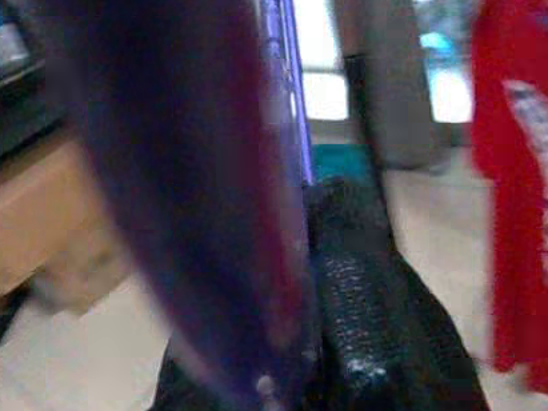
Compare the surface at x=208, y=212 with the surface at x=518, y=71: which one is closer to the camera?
The surface at x=208, y=212.
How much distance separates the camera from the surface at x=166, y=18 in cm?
6.1 centimeters.
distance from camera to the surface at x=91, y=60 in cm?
6.1 centimeters.
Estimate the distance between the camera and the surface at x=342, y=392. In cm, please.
6.3 centimeters.
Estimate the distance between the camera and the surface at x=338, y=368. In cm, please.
6.4 centimeters.
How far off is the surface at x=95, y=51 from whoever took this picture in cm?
6.1 centimeters.
